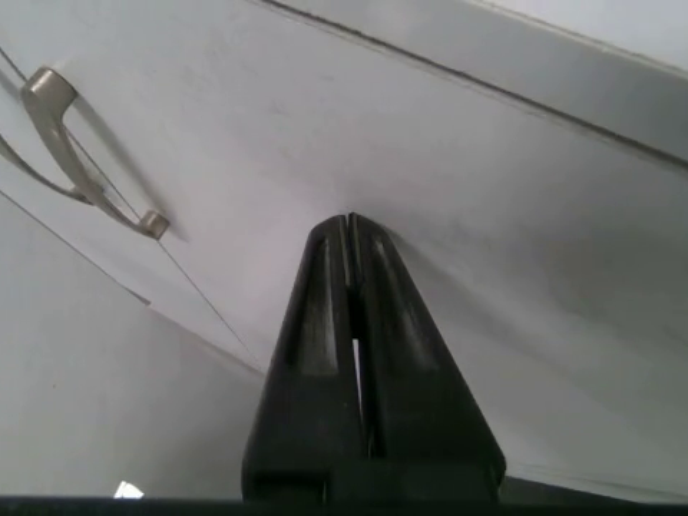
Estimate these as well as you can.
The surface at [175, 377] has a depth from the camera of 90cm.
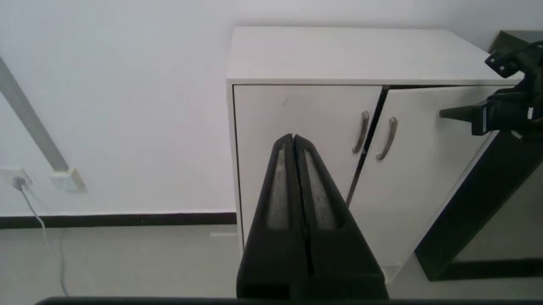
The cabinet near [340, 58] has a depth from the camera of 54cm.
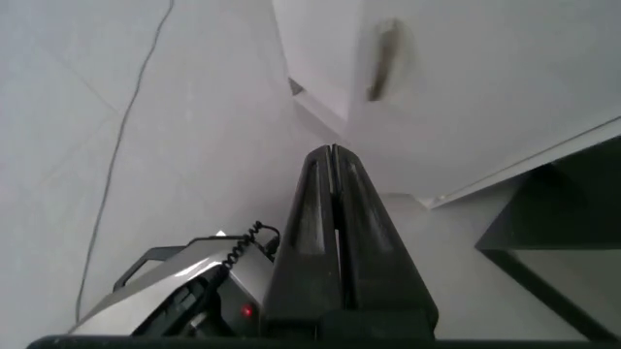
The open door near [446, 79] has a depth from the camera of 41cm.
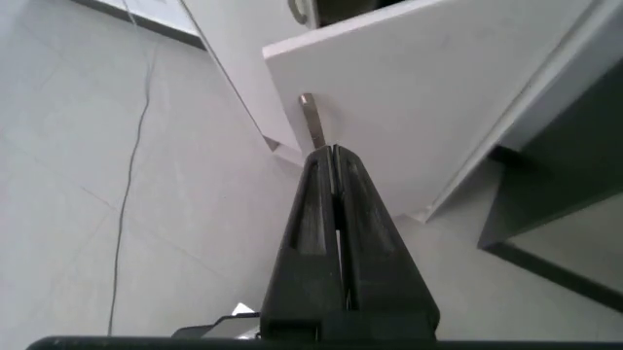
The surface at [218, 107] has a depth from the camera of 130cm.
